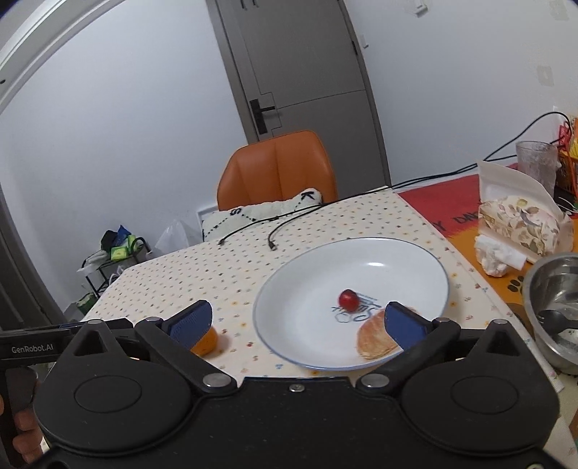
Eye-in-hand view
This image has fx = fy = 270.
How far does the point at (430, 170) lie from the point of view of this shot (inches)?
Approximately 47.6 in.
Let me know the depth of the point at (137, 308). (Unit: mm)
It's 424 mm away.
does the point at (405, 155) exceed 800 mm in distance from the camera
Yes
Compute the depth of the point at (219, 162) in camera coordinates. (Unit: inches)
Approximately 66.8 in.
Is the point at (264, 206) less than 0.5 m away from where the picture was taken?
No
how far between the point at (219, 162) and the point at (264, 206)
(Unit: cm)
Straight line: 94.6 cm.
